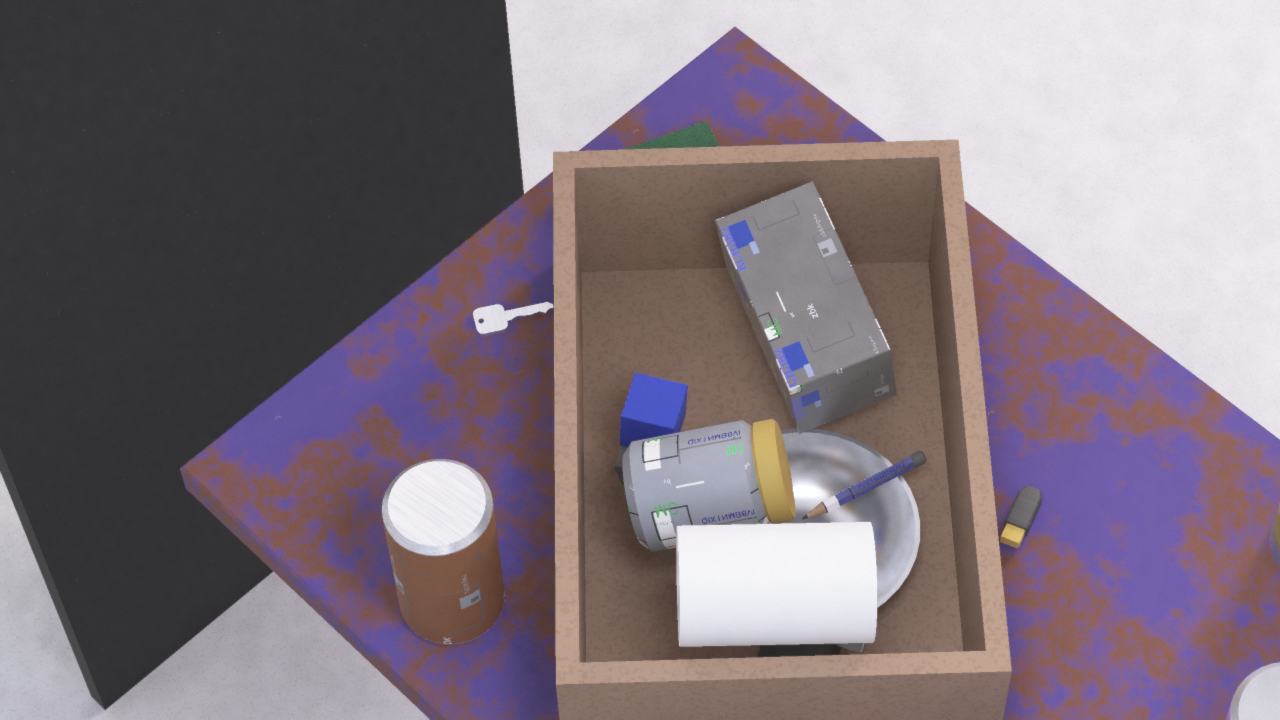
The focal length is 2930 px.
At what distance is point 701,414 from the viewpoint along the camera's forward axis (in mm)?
1903

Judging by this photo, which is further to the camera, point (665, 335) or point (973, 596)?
point (665, 335)

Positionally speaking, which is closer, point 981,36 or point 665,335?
point 665,335

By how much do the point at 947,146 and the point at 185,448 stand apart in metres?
0.830

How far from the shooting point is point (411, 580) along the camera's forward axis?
5.762ft

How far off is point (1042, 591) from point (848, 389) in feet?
0.580

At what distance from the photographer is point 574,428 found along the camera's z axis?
69.39 inches

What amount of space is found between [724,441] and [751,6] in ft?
4.442

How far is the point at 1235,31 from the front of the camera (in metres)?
2.999

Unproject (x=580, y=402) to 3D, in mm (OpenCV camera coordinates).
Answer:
(-38, 27, 1851)

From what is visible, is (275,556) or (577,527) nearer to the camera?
(577,527)

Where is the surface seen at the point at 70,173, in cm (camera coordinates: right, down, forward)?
(-40.5, -13.3, 208.1)

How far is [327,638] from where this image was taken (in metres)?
2.642

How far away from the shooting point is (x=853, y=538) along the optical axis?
166.0cm

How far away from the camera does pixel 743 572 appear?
5.406 ft

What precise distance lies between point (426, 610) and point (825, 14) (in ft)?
4.529

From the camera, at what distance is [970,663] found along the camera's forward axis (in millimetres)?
1671

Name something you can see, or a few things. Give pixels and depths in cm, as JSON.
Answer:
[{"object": "block", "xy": [652, 409], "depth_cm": 179.7}, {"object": "pencil", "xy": [868, 484], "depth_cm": 182.0}]
